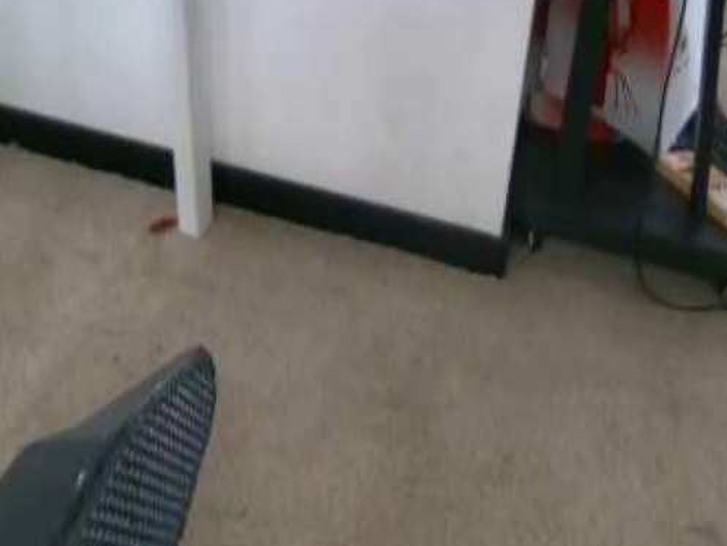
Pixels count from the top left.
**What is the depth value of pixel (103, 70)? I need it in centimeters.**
Looks like 107.0 centimeters.

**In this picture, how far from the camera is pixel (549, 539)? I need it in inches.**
Estimated at 26.9 inches.

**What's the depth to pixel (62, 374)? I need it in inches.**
Roughly 31.7 inches.

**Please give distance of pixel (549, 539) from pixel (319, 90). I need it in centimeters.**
Approximately 54.6 centimeters.

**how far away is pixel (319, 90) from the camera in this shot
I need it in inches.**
I'd estimate 38.9 inches.

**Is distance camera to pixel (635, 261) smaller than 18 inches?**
nope

